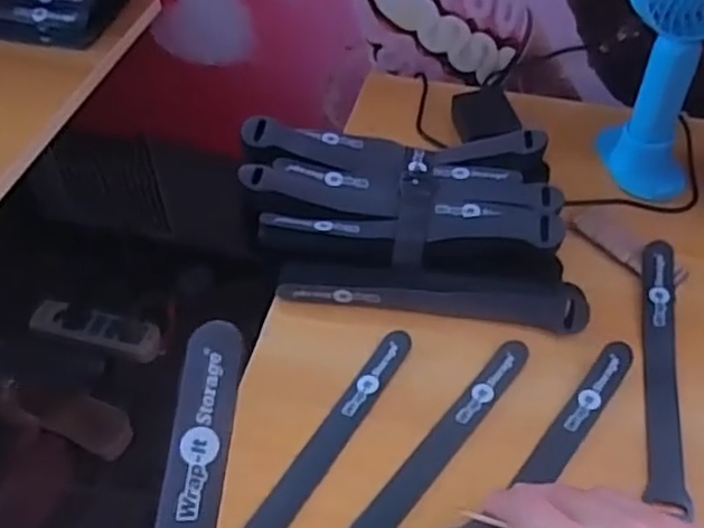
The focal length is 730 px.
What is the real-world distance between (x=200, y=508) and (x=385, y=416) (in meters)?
0.20

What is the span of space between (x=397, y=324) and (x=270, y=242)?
104mm

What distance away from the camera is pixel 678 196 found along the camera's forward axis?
1.856 feet

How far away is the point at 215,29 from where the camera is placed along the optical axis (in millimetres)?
766

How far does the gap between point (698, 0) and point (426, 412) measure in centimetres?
33.6

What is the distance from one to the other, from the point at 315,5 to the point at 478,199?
0.32 m

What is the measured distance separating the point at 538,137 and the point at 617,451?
0.771 ft

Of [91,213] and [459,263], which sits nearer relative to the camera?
[459,263]

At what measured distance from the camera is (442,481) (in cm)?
40.4

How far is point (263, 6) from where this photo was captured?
0.73 m

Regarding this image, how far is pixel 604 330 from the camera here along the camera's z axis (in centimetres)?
46.5

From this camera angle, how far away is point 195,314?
111.9cm

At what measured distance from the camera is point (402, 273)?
48.7cm

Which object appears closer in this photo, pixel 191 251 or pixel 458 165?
pixel 458 165

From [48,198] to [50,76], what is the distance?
381mm

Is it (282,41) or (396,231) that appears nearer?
(396,231)

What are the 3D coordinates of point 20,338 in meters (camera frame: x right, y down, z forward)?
(-0.513, 0.116, 1.167)

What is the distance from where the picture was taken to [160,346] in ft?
3.59

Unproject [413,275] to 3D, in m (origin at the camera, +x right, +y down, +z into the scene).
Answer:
(0.041, 0.008, 0.487)

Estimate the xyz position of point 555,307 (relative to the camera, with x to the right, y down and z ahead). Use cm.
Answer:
(13.3, 2.8, 46.8)

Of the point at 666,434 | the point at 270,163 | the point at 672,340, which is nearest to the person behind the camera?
the point at 666,434

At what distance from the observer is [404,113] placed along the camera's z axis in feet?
2.14

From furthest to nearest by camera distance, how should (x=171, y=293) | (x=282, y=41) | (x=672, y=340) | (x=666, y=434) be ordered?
(x=171, y=293), (x=282, y=41), (x=672, y=340), (x=666, y=434)
